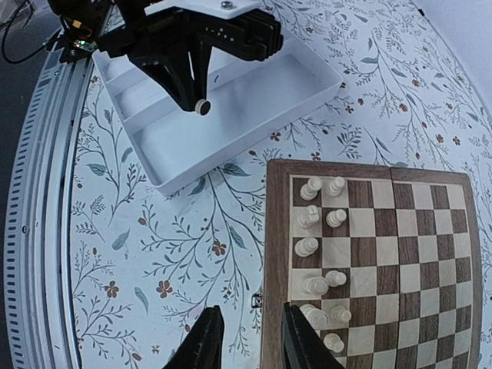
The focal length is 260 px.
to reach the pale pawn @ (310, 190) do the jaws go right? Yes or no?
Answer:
Yes
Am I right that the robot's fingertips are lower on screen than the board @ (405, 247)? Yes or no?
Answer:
Yes.
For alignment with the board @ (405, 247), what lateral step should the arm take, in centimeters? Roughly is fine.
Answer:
Lining my fingers up with the board @ (405, 247) takes a sideways move of 17 centimeters right.
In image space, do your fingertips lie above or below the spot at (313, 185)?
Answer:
The fingertips appear below the spot at (313, 185) in the image.
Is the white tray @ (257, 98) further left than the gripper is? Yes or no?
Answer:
No
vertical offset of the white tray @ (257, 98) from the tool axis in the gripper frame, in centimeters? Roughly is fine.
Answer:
The gripper's vertical error to the white tray @ (257, 98), expressed in its own frame, is 5 centimeters up.
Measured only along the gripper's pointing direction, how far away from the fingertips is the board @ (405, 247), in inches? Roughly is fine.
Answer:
Projected onto the approach axis, the distance from the fingertips to the board @ (405, 247) comes to 5 inches.
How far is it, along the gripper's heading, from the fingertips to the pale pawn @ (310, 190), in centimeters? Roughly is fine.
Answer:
The fingertips would come level with the pale pawn @ (310, 190) after a forward move of 16 centimeters.
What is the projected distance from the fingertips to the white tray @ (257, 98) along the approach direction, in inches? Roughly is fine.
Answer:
The approach depth from the fingertips to the white tray @ (257, 98) is about 11 inches.
